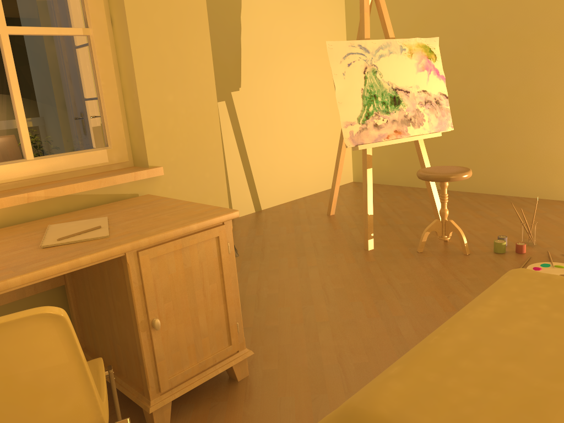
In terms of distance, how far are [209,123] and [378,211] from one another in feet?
7.58

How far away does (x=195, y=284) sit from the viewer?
5.93ft

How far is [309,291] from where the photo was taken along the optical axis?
2858 mm

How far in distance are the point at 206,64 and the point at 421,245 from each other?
1.84 m

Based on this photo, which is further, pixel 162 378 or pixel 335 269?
pixel 335 269

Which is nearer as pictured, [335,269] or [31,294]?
[31,294]

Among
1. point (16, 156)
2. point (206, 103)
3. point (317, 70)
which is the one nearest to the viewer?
point (16, 156)

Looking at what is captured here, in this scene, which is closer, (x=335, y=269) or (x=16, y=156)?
(x=16, y=156)

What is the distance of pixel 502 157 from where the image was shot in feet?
15.0

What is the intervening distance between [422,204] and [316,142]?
139 centimetres

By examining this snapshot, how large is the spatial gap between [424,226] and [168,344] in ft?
8.74

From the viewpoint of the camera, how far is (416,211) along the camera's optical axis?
4.36 metres

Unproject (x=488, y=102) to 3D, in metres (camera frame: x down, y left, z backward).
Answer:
(-1.02, -1.92, -4.56)

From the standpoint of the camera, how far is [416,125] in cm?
360

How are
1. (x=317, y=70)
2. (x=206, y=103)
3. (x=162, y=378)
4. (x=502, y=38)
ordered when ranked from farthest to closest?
1. (x=317, y=70)
2. (x=502, y=38)
3. (x=206, y=103)
4. (x=162, y=378)

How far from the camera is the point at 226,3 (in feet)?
14.0

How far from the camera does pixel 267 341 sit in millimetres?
2324

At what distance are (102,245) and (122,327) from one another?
1.31ft

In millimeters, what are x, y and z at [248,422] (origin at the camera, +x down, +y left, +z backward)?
(765, 123, -1770)

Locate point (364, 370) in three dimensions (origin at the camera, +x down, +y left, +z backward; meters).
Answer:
(0.66, -0.34, -2.03)

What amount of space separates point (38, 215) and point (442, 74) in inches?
119

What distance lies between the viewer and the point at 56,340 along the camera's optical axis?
3.31 feet

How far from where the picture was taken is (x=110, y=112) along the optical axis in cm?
234
